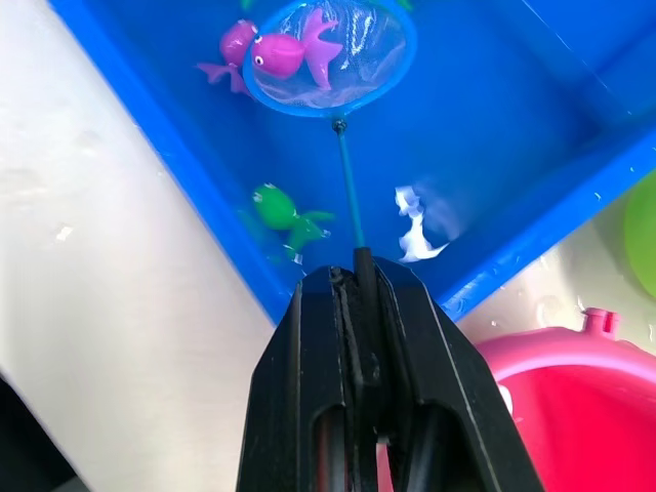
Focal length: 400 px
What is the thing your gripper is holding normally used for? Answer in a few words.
Scooping things out of water
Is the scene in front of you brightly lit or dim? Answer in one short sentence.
The scene is brightly lit.
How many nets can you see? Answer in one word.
One
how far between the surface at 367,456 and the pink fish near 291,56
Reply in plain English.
It comes to 16 cm.
